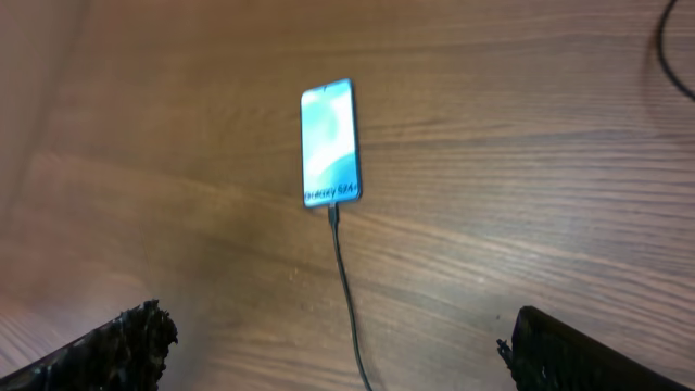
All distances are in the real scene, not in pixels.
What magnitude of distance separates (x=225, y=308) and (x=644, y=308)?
439mm

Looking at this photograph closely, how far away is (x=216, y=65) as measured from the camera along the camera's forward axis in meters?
0.569

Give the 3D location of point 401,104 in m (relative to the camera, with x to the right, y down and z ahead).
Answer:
(0.067, -0.105, 0.417)

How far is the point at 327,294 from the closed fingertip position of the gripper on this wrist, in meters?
0.319

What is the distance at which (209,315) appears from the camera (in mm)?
465

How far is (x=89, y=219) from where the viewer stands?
620 millimetres

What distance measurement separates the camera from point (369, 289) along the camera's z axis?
384 millimetres

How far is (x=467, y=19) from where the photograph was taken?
40.7 centimetres

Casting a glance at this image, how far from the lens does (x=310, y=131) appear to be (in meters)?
0.454

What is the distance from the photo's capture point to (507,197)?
1.142 feet

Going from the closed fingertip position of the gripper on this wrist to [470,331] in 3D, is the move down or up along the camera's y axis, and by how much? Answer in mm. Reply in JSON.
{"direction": "down", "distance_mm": 97}

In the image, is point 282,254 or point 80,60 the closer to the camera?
point 282,254

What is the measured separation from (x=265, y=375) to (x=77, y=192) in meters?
0.520

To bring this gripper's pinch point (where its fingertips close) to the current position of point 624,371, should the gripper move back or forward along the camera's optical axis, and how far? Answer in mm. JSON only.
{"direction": "back", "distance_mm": 34}

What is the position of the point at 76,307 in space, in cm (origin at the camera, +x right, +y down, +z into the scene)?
(-44.7, 19.0, 58.2)

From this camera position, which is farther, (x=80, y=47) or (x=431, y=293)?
(x=80, y=47)

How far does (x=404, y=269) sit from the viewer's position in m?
0.373

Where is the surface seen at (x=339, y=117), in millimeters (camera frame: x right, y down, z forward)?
(-6, -94, 440)

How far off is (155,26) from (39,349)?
2.003ft

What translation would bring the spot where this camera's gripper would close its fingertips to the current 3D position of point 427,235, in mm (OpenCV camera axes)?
(87, 9, 277)

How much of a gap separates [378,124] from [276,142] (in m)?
0.146

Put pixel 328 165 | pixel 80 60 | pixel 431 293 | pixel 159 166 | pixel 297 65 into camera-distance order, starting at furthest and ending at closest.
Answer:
pixel 80 60
pixel 159 166
pixel 297 65
pixel 328 165
pixel 431 293

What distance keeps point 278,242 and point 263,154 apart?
0.126 meters

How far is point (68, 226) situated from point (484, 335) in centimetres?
71.4

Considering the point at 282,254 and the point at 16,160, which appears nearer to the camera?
the point at 282,254

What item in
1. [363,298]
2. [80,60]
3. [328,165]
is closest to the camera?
[363,298]

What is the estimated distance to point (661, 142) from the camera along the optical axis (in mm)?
306
